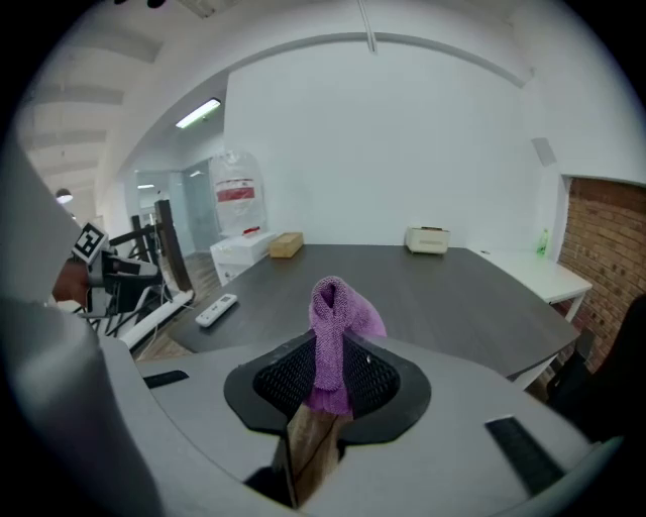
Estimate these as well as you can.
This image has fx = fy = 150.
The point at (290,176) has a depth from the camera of 32.1 in.
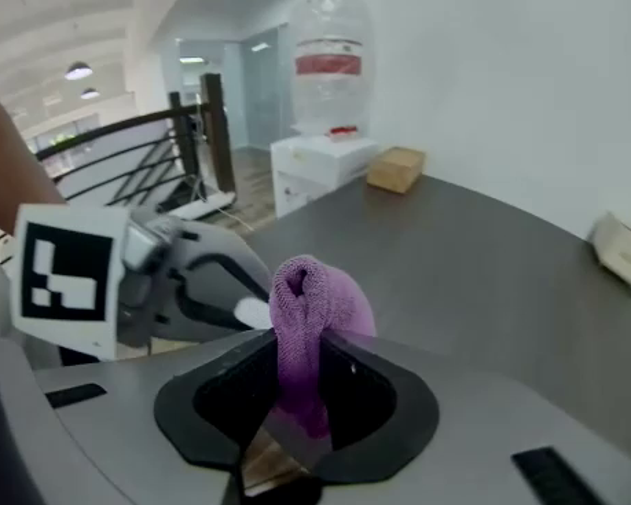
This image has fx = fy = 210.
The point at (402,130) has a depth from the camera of 24.6 in.
